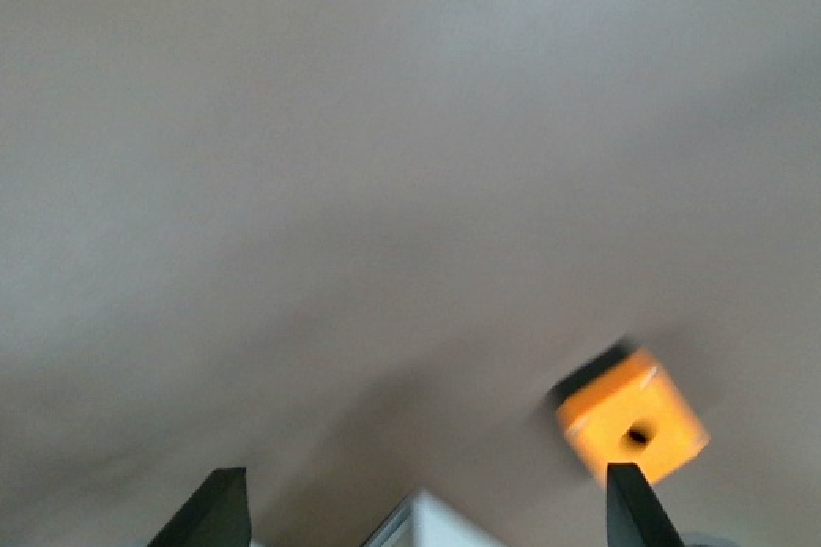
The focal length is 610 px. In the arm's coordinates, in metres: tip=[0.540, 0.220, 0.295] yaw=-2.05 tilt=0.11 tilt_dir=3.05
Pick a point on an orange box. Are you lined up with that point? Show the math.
Orange box: pixel (632, 418)
Where the gripper would land: (431, 248)
Error right in the picture ≈ 0.140 m
Error up in the picture ≈ -0.114 m
Picture right, in the arm's axes = (cos(yaw), sin(yaw)) = (cos(-2.05), sin(-2.05)) = (-0.461, -0.887)
Picture up, in the arm's axes = (-sin(yaw), cos(yaw)) = (0.887, -0.461)
Move = error right × picture right + error up × picture up = 0.140 × (-0.461, -0.887) + (-0.114) × (0.887, -0.461) = (-0.166, -0.072) m
New position = tip + move = (0.540, 0.220) + (-0.166, -0.072) = (0.374, 0.148) m
Length of the move = √((-0.166)² + (-0.072)²) = 0.181 m
Lined up (within 0.02 m)? 0.181 ≥ 0.02, so no
